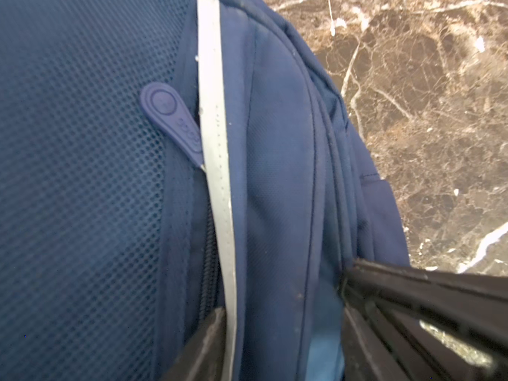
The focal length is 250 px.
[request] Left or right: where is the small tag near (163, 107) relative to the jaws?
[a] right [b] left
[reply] [b]
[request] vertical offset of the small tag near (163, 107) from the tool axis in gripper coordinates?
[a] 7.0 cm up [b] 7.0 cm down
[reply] [a]
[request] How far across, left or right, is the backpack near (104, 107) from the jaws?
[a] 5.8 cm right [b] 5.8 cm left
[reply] [b]
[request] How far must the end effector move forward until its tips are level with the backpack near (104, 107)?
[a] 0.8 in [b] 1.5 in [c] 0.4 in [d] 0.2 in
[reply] [a]
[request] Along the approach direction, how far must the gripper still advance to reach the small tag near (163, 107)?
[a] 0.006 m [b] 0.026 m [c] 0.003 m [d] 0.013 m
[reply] [b]
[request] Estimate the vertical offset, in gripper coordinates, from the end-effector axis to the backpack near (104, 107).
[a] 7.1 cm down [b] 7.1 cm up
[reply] [b]
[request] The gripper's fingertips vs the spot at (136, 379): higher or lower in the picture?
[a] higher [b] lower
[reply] [a]
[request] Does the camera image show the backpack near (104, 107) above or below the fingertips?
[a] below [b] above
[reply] [b]
